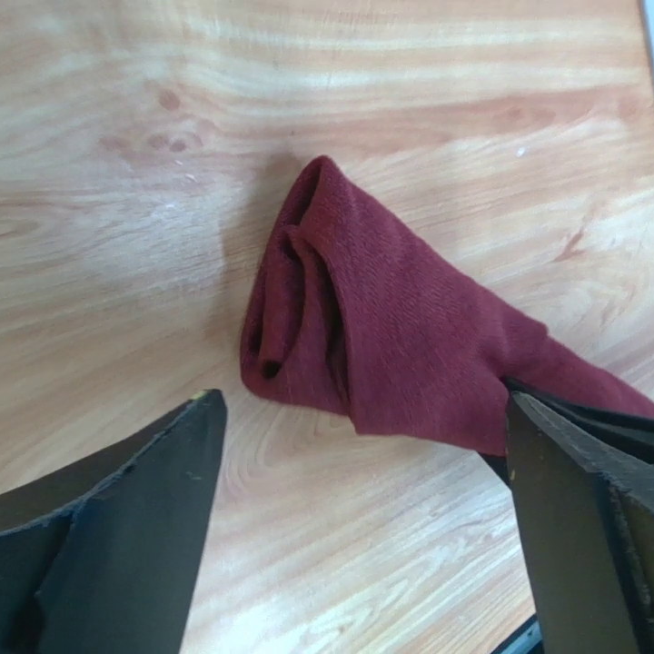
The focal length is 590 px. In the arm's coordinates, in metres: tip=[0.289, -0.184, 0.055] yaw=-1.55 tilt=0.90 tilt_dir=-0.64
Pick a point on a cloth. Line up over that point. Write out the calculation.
Cloth: at (385, 343)
Going straight down, the gripper lands at: (298, 378)
Error right in the image ≈ 0.025 m
Error up in the image ≈ 0.008 m
Image right, in the arm's axes = (cos(yaw), sin(yaw)) = (cos(-1.55), sin(-1.55)) = (0.021, -1.000)
Image up, in the arm's axes = (-sin(yaw), cos(yaw)) = (1.000, 0.021)
Move = error right × image right + error up × image up = 0.025 × (0.021, -1.000) + 0.008 × (1.000, 0.021) = (0.009, -0.025) m
Goal = tip + move = (0.289, -0.184) + (0.009, -0.025) = (0.298, -0.209) m
Distance to move = √(0.009² + (-0.025)²) = 0.027 m
Lined up before the move (within 0.02 m)? 0.027 ≥ 0.02, so no
